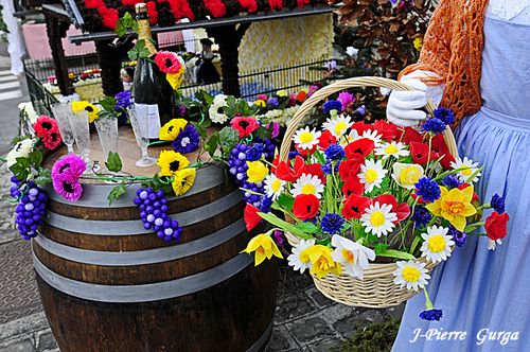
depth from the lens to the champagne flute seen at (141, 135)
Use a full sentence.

The depth of the champagne flute seen at (141, 135) is 1.98 meters.

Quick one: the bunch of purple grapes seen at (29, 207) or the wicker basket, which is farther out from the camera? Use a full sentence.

Ranking the wicker basket and the bunch of purple grapes seen at (29, 207) by depth, the farther comes out as the bunch of purple grapes.

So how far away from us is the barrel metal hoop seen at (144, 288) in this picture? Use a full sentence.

Seen from the camera, the barrel metal hoop seen at (144, 288) lies at a depth of 1.88 meters.

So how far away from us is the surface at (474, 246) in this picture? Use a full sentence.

The camera sees the surface at (474, 246) at a depth of 1.73 meters.

